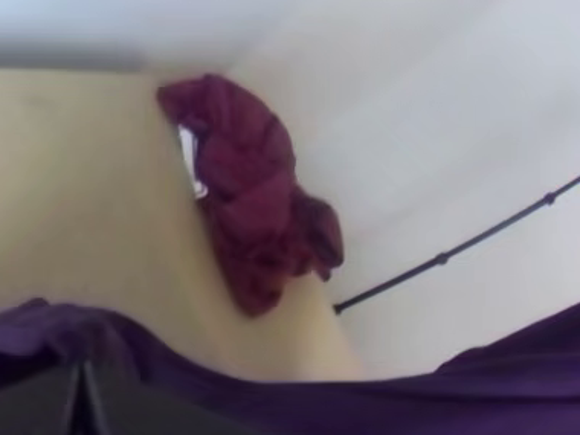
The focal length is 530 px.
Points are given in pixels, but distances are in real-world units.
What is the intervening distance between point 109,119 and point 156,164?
0.07m

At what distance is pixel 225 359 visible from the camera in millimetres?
462

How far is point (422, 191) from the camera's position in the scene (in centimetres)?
172.3

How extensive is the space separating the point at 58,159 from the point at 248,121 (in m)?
0.25

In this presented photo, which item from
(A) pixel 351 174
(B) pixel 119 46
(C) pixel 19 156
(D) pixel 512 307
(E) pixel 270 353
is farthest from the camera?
(A) pixel 351 174

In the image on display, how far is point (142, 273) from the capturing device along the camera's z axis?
1.397 ft

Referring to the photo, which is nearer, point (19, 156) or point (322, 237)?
point (19, 156)

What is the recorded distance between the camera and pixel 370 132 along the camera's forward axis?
1.77 m

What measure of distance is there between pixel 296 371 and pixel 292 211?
17.0 centimetres

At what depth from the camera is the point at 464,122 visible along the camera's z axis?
1.64m

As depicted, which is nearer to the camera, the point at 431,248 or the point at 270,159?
the point at 270,159

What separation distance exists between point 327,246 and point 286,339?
0.11m

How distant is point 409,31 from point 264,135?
0.93m

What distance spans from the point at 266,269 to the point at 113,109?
0.22m

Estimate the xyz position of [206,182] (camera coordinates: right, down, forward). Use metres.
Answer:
(-0.085, -0.036, 0.536)

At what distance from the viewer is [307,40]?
1.05m

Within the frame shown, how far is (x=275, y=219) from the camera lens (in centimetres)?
53.6

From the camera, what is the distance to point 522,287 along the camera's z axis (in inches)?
60.09

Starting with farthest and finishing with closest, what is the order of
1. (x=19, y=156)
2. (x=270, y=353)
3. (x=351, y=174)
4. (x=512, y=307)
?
(x=351, y=174)
(x=512, y=307)
(x=270, y=353)
(x=19, y=156)

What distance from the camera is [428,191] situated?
1716 millimetres

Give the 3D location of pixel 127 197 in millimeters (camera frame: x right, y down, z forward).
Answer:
(-145, -18, 455)

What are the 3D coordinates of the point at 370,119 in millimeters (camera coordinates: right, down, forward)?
(286, -321, 1768)

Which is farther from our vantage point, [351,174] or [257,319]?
[351,174]
